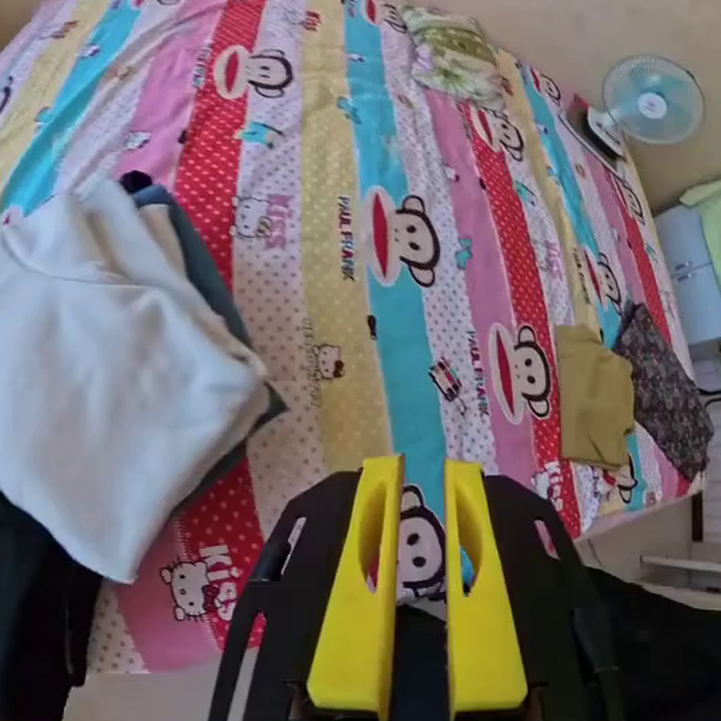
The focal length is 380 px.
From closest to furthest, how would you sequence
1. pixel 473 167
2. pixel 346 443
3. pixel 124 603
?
pixel 124 603
pixel 346 443
pixel 473 167

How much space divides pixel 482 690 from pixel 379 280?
1.575 ft

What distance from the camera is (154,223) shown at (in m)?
0.255

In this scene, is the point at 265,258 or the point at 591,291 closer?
the point at 265,258

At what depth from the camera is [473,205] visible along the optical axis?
2.006 ft

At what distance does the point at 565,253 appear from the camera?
67.5 cm

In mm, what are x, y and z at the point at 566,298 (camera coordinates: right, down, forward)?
(365, -131, 638)

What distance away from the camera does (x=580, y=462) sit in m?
0.539

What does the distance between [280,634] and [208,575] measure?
1.079 feet

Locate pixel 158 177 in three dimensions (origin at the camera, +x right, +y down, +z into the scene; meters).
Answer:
(-0.252, -0.238, 0.432)

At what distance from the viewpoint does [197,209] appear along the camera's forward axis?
0.437m

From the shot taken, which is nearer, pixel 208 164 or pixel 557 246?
pixel 208 164

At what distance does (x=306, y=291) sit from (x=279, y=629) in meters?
0.418

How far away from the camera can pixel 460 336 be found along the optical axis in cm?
52.4

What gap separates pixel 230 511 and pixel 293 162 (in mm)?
444

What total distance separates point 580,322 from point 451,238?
29.0 centimetres

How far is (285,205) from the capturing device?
0.480m

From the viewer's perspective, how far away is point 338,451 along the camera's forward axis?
41.2cm

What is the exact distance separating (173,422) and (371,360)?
0.897 ft

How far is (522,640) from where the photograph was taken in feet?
0.178

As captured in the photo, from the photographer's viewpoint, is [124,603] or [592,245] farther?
[592,245]

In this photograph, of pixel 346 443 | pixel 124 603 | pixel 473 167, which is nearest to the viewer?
pixel 124 603

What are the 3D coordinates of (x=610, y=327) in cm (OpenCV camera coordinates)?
(49.0, -9.2, 67.1)
